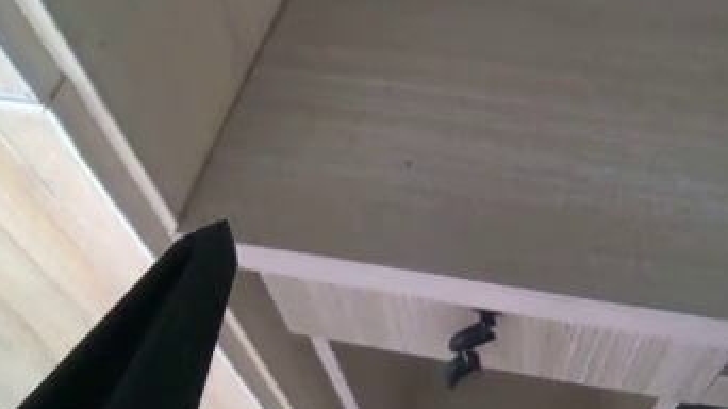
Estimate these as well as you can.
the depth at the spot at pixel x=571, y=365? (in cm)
44.3 cm, roughly.
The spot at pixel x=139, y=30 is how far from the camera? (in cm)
Depth: 34.8 cm.
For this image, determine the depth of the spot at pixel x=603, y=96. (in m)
The spot at pixel x=603, y=96 sits about 0.423 m away.
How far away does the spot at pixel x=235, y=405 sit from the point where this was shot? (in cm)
The camera is 59.7 cm from the spot at pixel x=235, y=405.
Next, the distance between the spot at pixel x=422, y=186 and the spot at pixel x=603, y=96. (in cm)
About 13.1 cm.
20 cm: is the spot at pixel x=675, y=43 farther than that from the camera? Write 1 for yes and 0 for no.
1
